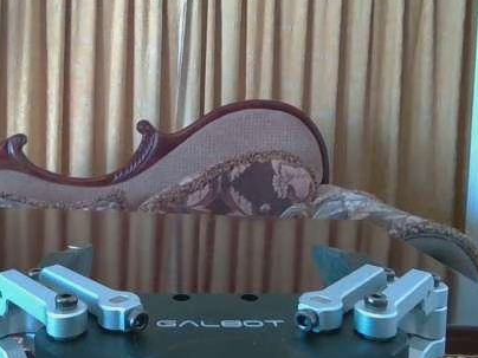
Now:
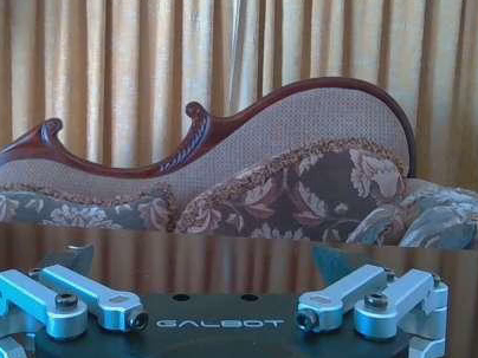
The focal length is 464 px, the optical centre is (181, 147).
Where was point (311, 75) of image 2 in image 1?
[246, 97]
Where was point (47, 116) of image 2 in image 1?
[10, 131]
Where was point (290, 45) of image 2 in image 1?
[228, 71]
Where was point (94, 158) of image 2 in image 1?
[53, 169]
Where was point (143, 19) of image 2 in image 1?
[99, 46]
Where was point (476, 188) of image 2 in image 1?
[380, 192]
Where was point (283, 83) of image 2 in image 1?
[222, 103]
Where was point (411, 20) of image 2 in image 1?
[328, 52]
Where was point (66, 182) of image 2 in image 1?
[31, 190]
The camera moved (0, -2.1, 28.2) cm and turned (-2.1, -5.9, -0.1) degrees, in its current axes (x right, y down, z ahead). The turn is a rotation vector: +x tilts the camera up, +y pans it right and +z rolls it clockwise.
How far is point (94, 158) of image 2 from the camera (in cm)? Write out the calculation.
Match in image 1: (53, 169)
Lens distortion: small
Without the rotation = (53, 169) rotated by (2.1, 5.9, 0.1) degrees = (103, 151)
Parallax in x = 103 - 94 = 9 px, too small to triangulate
Estimated depth ≈ 232.4 cm
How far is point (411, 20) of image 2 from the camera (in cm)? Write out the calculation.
Match in image 1: (328, 52)
Lens distortion: small
Without the rotation = (328, 52) rotated by (2.1, 5.9, 0.1) degrees = (384, 30)
Parallax in x = 384 - 411 = -27 px
Pixels from centre = 384 - 181 = 203 px
Depth = (focal length · move right - pixels from centre · move ahead) / parallax = (464 · 0 - 203 · 28.2) / (-27) = (0 - 5724.6) / (-27) = -5724.6 / (-27) = 212.0 cm
